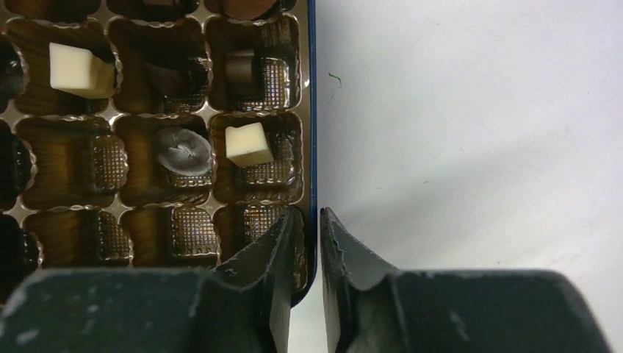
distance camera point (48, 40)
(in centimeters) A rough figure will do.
15 centimeters
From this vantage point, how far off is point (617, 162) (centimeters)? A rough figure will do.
21 centimeters
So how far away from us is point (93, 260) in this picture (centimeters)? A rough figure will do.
18 centimeters
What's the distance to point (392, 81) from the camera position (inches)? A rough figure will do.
8 inches
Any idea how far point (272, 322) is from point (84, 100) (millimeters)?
168 millimeters
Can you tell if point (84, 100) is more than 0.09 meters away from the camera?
yes
